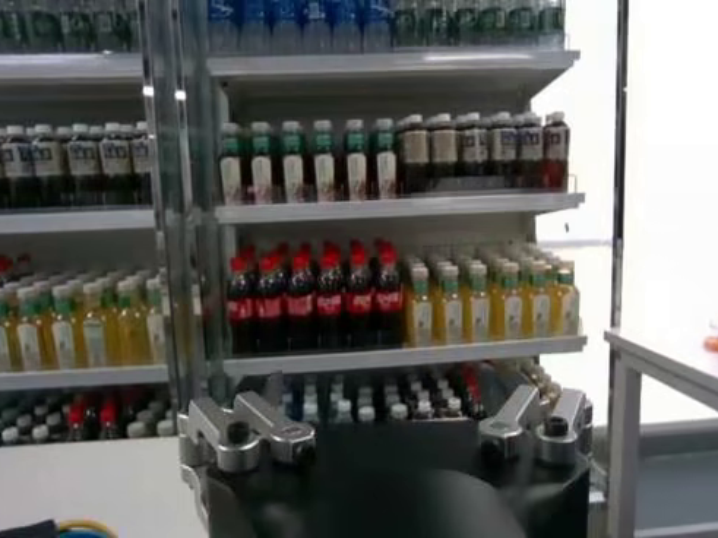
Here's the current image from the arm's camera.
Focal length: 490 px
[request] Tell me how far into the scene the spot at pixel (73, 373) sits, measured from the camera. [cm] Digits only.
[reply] 110.1
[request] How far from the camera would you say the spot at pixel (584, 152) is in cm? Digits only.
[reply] 153.1
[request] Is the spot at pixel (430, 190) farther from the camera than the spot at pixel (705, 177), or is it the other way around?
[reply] spot at pixel (705, 177)
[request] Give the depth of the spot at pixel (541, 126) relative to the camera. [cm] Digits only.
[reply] 115.8
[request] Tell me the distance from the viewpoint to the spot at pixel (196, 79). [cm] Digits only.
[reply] 105.4
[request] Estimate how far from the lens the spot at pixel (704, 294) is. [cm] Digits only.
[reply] 170.4
